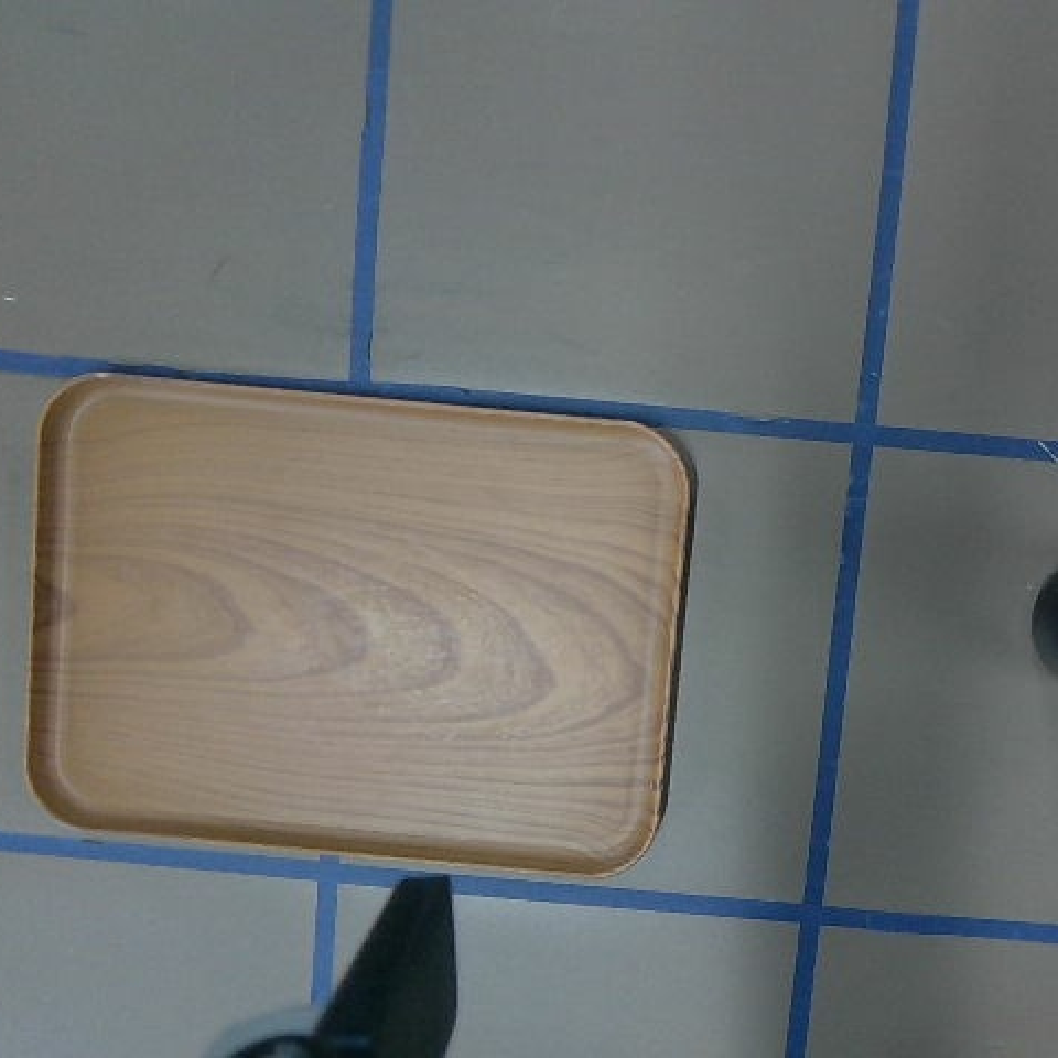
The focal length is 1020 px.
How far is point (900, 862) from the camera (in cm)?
51.2
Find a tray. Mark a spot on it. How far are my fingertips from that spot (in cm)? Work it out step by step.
Where the fingertips would meet: at (757, 899), depth ≈ 16.0 cm
Tray: at (360, 627), depth ≈ 50.0 cm
Forward = object depth - fingertip depth = 50.0 - 16.0 = 34.0 cm
Right of the fingertips ≈ -16.8 cm
Down from the fingertips ≈ -1.1 cm
Total distance = √(forward² + right² + down²) = √(34.0² + (-16.8)² + (-1.1)²) = 37.9 cm
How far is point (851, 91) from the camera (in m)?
0.477
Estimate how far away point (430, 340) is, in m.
0.489
